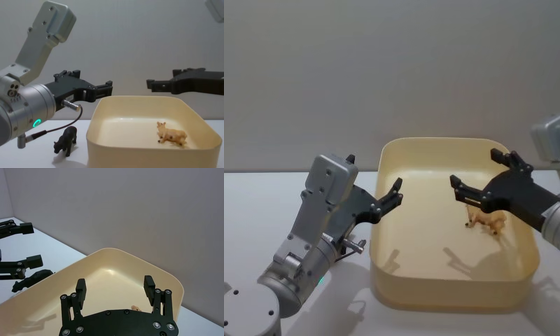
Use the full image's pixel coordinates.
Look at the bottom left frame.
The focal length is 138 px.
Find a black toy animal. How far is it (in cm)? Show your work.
Position in the image: (33, 278)
Endpoints: (12, 289), (51, 271)
Span in pixels = √((51 − 12)² + (289 − 271)²) = 43 px
Physical span ≈ 10.2 cm
Distance from the camera = focal length × physical span ÷ span in pixels = 138 × 10.2 ÷ 43 = 32.7 cm
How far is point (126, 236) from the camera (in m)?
0.392
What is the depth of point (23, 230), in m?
0.232
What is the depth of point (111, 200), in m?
0.369
